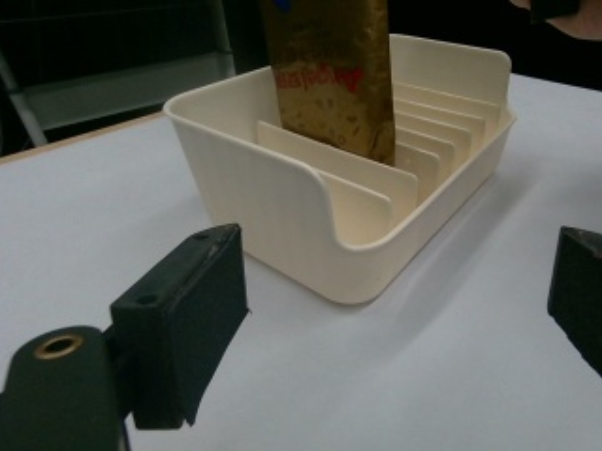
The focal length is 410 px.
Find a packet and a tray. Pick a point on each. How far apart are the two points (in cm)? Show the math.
Packet: at (335, 72), depth ≈ 23.8 cm
Tray: at (269, 177), depth ≈ 19.2 cm
Gap across the image ≈ 7.3 cm
Depth gap = 23.8 - 19.2 = 4.6 cm
Total distance = √(gap across the image² + depth gap²) = √(7.3² + 4.6²) = 8.6 cm
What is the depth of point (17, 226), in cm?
28.7
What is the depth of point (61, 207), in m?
0.306
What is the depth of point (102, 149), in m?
0.382
